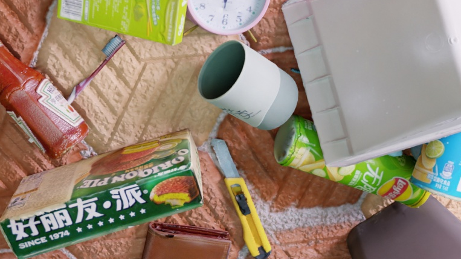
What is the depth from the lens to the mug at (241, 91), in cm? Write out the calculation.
Opposite edges: (206, 59), (292, 113)
Real span across the line of sight ≈ 12.9 cm
Span in pixels = √((292 − 206)² + (113 − 59)²) = 102 px
Focal length ≈ 550 px
Distance = focal length × real span / span in pixels = 550 × 12.9 / 102 = 69.6 cm
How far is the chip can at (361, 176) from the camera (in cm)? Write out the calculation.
Opposite edges: (274, 144), (430, 194)
Real span across the line of sight ≈ 22.4 cm
Span in pixels = √((430 − 274)² + (194 − 144)²) = 164 px
Distance = focal length × real span / span in pixels = 550 × 22.4 / 164 = 75.1 cm
